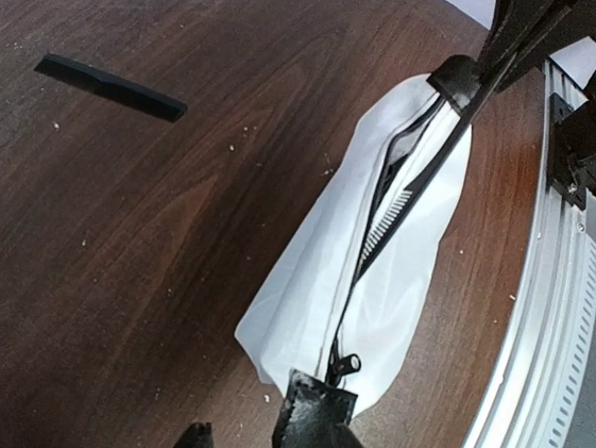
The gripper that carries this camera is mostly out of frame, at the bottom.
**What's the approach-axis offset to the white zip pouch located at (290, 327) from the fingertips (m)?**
0.044 metres

